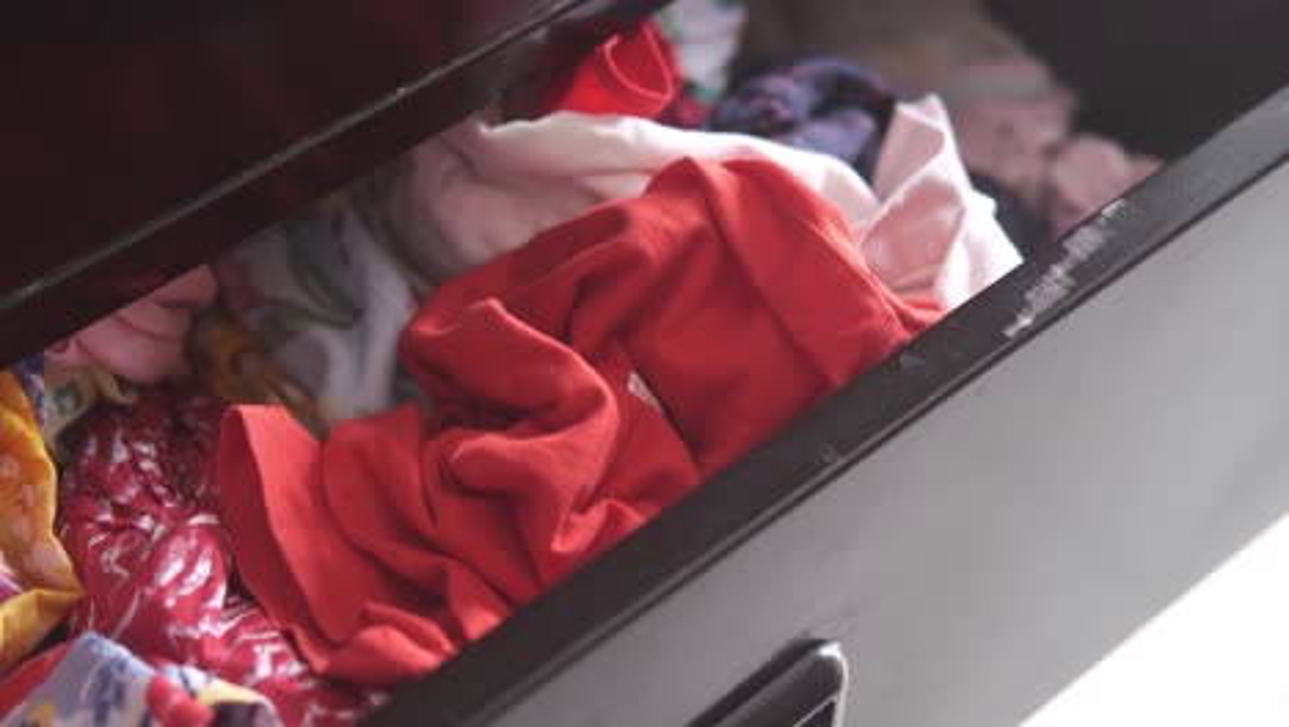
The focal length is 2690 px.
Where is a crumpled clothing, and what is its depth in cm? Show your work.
Pixel: (554, 414)
Edges: (257, 596), (846, 227)
Size in pixels = sqrt((846 - 257)**2 + (596 - 227)**2) = 695 px
Physical size ~ 31.8 cm
Distance = focal length * physical size / size in pixels = 2690 * 31.8 / 695 = 123.1 cm
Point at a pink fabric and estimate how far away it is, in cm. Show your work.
Pixel: (623, 155)
Edges: (403, 183), (992, 210)
Size in pixels = sqrt((992 - 403)**2 + (210 - 183)**2) = 590 px
Physical size ~ 30.2 cm
Distance = focal length * physical size / size in pixels = 2690 * 30.2 / 590 = 137.7 cm
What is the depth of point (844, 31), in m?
1.593
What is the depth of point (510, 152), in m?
1.354
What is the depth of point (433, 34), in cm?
118.6
